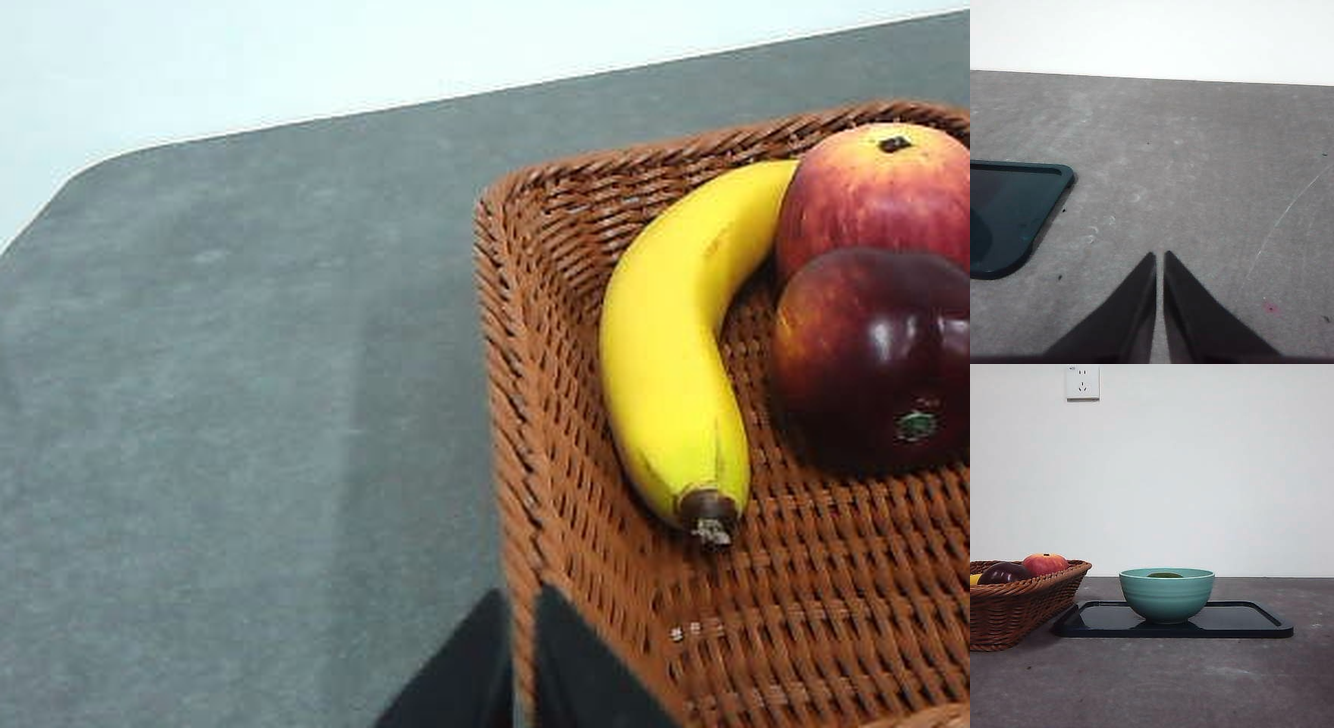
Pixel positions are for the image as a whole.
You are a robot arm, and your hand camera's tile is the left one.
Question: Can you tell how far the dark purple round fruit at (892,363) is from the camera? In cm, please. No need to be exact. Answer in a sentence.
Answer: The dark purple round fruit at (892,363) has a depth from the camera of 26 cm.

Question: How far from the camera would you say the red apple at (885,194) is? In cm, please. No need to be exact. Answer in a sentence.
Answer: The red apple at (885,194) is at a depth of 31 cm.

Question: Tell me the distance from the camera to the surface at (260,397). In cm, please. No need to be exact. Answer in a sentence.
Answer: Relative to the camera, the surface at (260,397) sits at a depth of 40 cm.

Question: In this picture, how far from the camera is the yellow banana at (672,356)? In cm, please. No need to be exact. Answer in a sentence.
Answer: Measured from the camera, the yellow banana at (672,356) is 29 cm away.

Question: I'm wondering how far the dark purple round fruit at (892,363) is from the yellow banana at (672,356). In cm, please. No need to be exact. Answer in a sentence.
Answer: The Euclidean distance from the yellow banana at (672,356) to the dark purple round fruit at (892,363) measures 6 cm.

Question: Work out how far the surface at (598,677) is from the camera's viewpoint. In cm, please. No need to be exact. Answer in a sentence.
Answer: The surface at (598,677) lies at roughly 10 cm from the camera.

